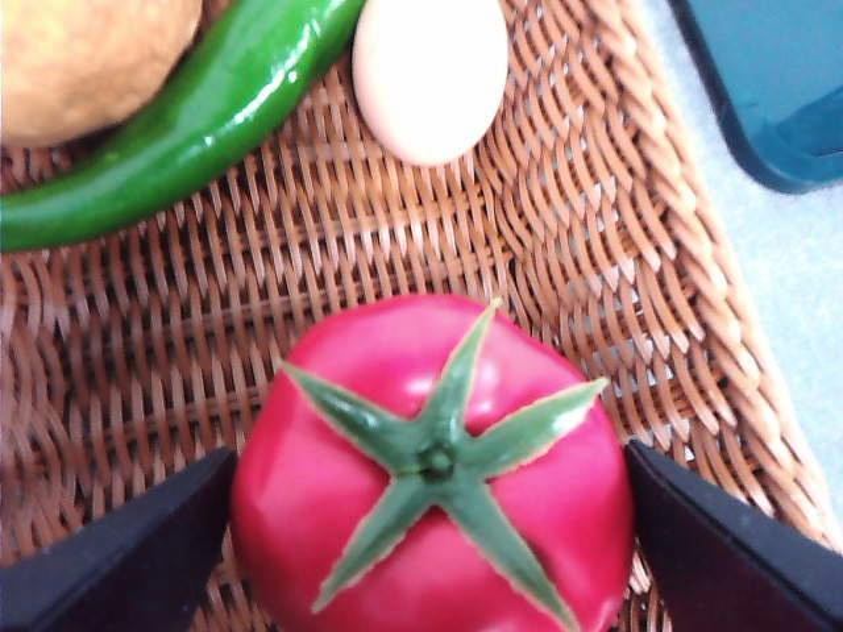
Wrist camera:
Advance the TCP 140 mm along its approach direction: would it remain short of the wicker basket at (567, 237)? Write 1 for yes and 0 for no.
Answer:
0
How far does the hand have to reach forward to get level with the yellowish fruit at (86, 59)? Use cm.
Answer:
Around 3.5 cm to go.
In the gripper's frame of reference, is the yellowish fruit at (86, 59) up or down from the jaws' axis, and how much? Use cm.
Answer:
The up/down move of the end effector in its own frame that lines it up with the yellowish fruit at (86, 59) is 7.8 cm up.
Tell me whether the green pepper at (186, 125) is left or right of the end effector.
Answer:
Pretty sure it's left.
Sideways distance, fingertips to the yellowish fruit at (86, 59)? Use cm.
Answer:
7.5 cm left to line up with the yellowish fruit at (86, 59).
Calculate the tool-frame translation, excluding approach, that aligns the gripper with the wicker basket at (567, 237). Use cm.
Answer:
The alignment correction needed for the wicker basket at (567, 237) in the gripper's frame is 3.7 cm right and 3.3 cm up.
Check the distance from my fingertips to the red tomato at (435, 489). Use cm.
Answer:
Approximately 2.9 cm.
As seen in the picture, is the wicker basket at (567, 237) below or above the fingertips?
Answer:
The wicker basket at (567, 237) appears above the fingertips in the picture.
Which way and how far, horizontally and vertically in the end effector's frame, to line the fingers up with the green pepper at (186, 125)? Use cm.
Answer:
To center the green pepper at (186, 125) on the tool axis, the gripper moves 6.5 cm left and 6.3 cm up.
